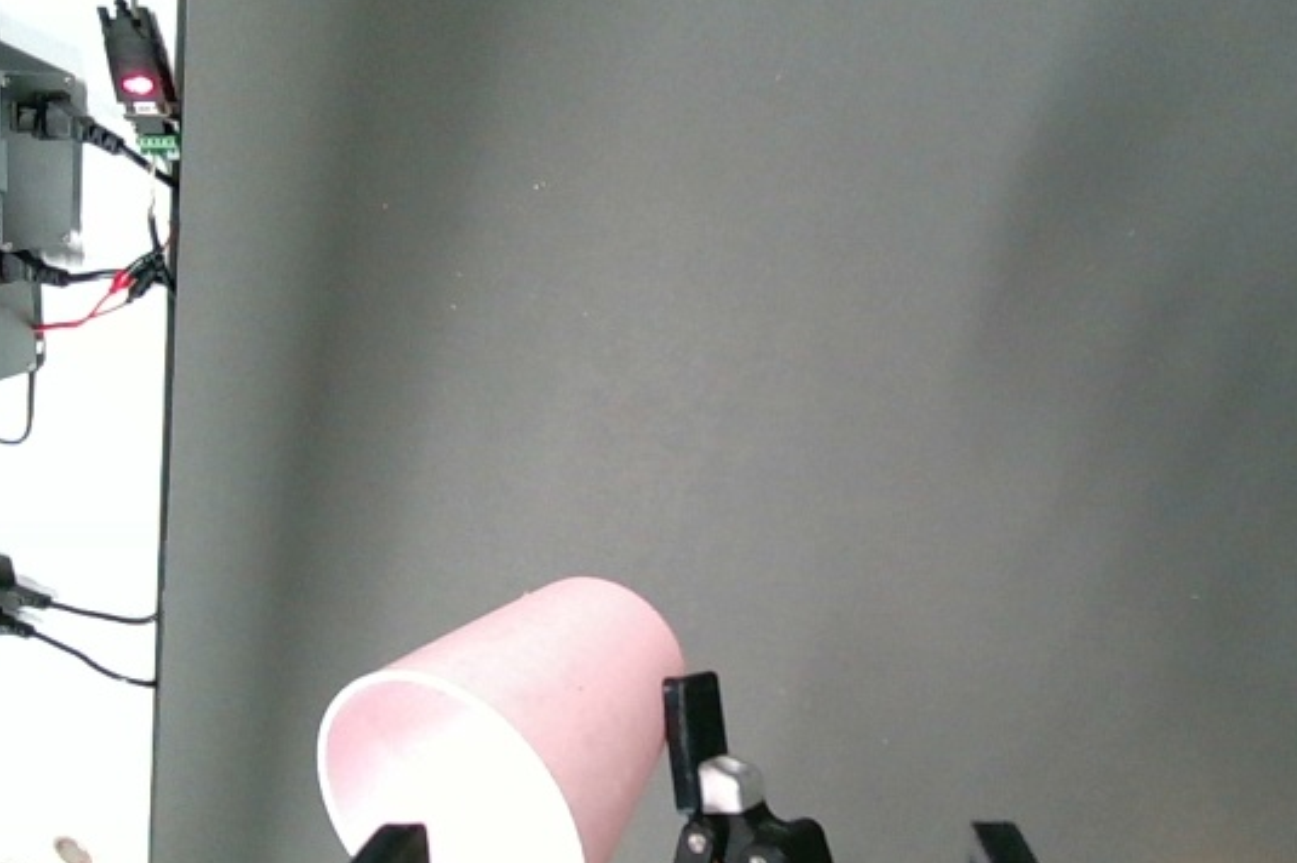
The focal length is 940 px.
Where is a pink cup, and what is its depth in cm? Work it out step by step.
Pixel: (573, 747)
Endpoints: (362, 678), (631, 812)
Apparent span = √((631 - 362)² + (812 - 678)²) = 301 px
True span ≈ 7.6 cm
Distance from the camera = focal length × true span / apparent span = 940 × 7.6 / 301 = 23.7 cm
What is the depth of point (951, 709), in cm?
66.7
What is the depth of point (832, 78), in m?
0.520
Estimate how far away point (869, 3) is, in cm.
50.2
